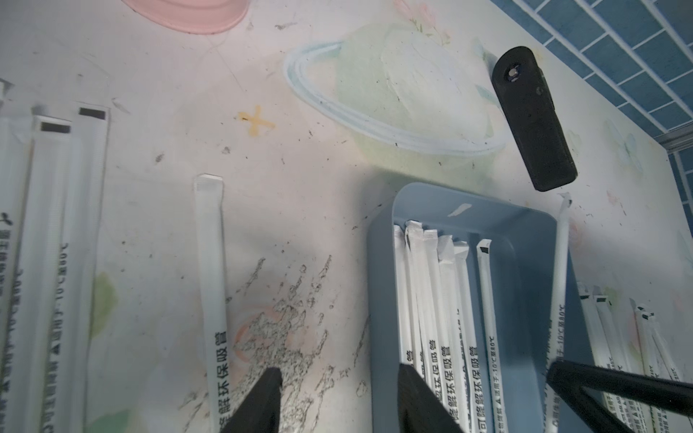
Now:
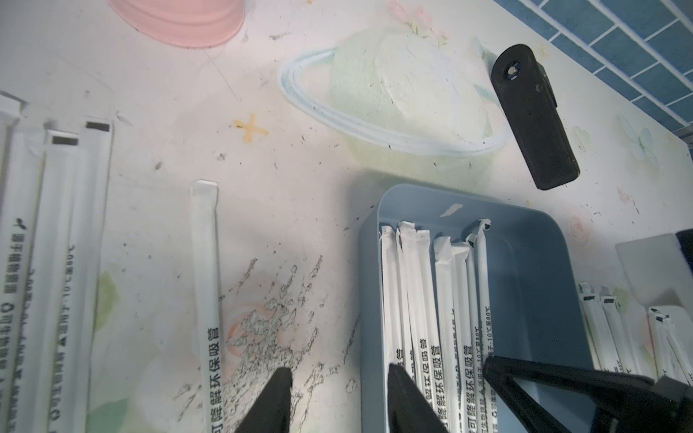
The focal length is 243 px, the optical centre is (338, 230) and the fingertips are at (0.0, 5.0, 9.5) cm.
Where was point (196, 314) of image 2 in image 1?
[202, 317]
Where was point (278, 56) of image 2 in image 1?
[284, 47]
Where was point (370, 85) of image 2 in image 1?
[376, 81]
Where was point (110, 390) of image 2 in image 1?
[110, 401]
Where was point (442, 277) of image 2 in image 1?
[446, 277]
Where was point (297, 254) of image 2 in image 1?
[306, 253]
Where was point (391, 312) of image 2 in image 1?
[401, 313]
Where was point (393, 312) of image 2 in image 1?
[403, 313]
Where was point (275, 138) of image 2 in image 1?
[282, 132]
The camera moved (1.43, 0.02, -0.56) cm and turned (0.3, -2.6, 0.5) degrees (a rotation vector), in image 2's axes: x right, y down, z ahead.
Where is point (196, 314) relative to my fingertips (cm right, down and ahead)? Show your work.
Match in image 1: (202, 317)
Lens distortion: small
With the camera's turn undone = (202, 317) rotated by (-0.3, 2.6, -0.5) degrees = (217, 317)
Disparity in x = 217 − 196 = 21 px
Pixels from centre = 217 − 338 = -121 px
Depth = (focal length × move right − pixels from centre × move ahead) ÷ disparity = (243 × 1.43 − (-121) × (-0.56)) ÷ 21 = (347.49 − 67.76) ÷ 21 = 279.73 ÷ 21 = 13.3 cm
Right of the camera ≈ -7.8 cm
Down from the camera ≈ 4.2 cm
Offset = (right, down, depth) − fingertips = (-7.8, 4.2, 13.3) − (0.0, 5.0, 9.5) = (-7.8, -0.8, 3.8) cm
Between the fingers? no
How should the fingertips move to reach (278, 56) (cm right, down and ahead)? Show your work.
Match in image 1: (284, 47)
Lens distortion: small
With the camera's turn undone = (284, 47) rotated by (-0.3, 2.6, -0.5) degrees = (294, 51)
Disparity in x = 294 − 278 = 16 px
Pixels from centre = 294 − 338 = -44 px
Depth = (focal length × move right − pixels from centre × move ahead) ÷ disparity = (243 × 1.43 − (-44) × (-0.56)) ÷ 16 = (347.49 − 24.64) ÷ 16 = 322.85 ÷ 16 = 20.2 cm
Right of the camera ≈ -5.0 cm
Down from the camera ≈ -13.6 cm
Offset = (right, down, depth) − fingertips = (-5.0, -13.6, 20.2) − (0.0, 5.0, 9.5) = (-5.0, -18.6, 10.7) cm
Between the fingers? no
